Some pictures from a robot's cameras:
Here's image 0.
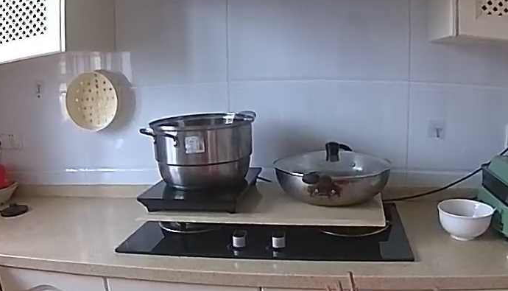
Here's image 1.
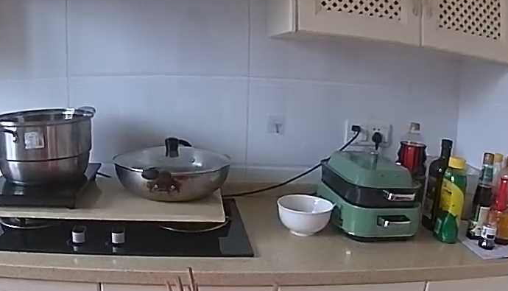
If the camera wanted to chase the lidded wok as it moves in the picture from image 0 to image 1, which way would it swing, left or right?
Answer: left
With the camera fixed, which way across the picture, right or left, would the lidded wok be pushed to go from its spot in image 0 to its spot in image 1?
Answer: left
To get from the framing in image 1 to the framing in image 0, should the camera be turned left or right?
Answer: left
